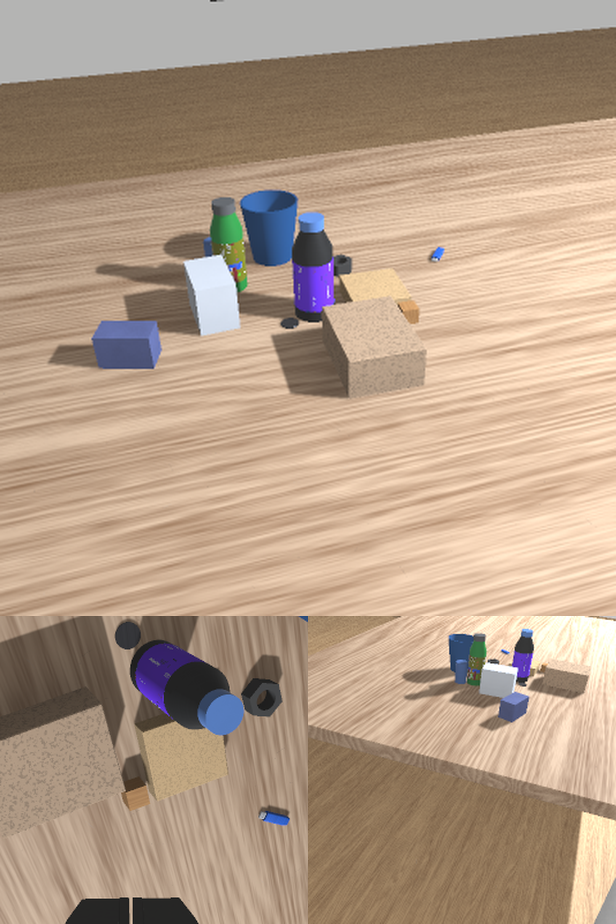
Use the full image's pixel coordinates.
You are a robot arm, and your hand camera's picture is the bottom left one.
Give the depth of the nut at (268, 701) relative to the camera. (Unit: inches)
I'd say 22.8 in.
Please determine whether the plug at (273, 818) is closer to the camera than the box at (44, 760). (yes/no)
no
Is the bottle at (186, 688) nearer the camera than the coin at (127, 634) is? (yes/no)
yes
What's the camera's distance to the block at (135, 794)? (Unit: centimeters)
About 55.1 cm.
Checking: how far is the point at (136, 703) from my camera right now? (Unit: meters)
Roughly 0.537 m.
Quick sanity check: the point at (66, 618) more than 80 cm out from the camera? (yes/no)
no
